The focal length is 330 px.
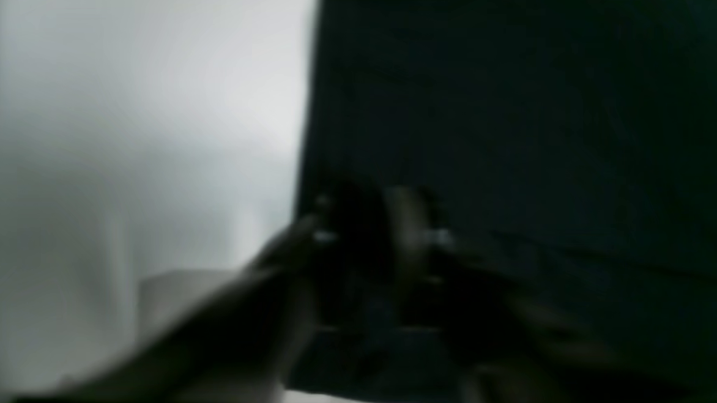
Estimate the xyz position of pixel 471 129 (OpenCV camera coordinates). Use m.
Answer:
(0.063, -0.039, 0.181)

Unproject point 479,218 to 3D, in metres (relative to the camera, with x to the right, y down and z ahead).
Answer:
(0.068, 0.009, 0.182)

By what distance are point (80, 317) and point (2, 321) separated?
38mm

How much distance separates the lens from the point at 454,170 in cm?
18.0

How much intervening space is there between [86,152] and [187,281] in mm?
84

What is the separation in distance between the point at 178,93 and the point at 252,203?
0.226 feet

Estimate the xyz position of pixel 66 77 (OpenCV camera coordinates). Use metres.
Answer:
(-0.151, -0.064, 0.180)

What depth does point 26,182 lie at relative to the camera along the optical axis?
176mm

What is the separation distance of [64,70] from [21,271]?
0.11m

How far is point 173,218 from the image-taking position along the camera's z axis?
0.18 metres

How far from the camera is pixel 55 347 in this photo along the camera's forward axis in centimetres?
17.1

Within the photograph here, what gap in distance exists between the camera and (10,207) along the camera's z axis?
6.90 inches

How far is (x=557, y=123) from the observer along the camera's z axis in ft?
0.61

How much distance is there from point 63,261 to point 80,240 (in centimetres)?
1.4

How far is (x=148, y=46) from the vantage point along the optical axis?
182 millimetres

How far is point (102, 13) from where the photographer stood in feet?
0.60

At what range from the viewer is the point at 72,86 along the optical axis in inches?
7.07

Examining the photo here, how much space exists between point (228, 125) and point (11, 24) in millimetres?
125
